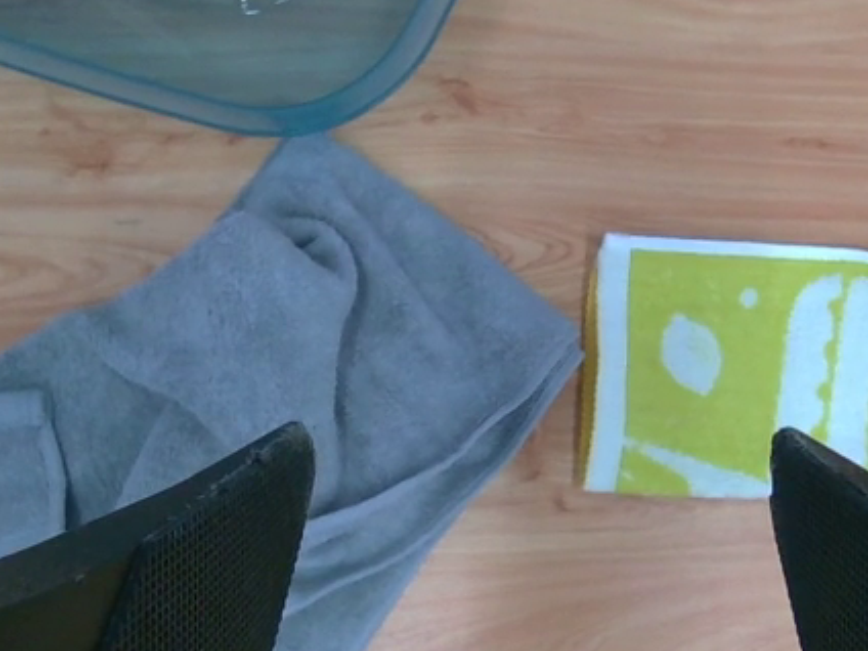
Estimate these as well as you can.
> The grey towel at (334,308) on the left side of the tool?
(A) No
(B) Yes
B
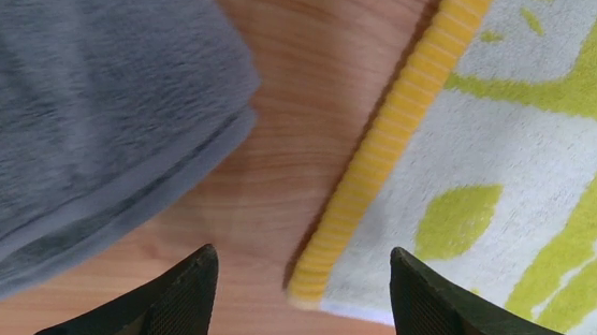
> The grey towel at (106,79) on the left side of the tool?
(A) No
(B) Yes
B
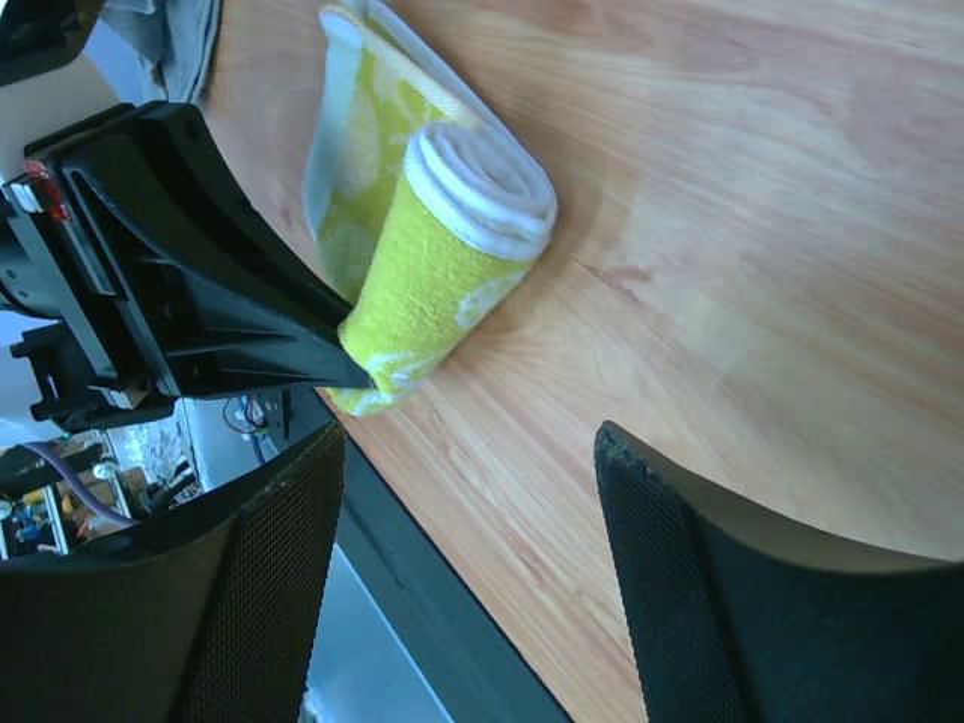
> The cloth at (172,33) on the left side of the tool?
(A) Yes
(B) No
A
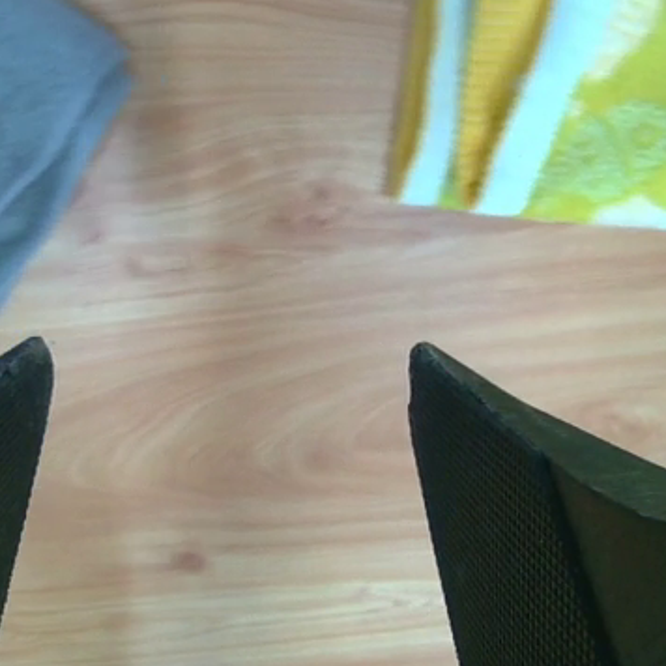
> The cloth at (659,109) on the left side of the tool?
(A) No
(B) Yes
A
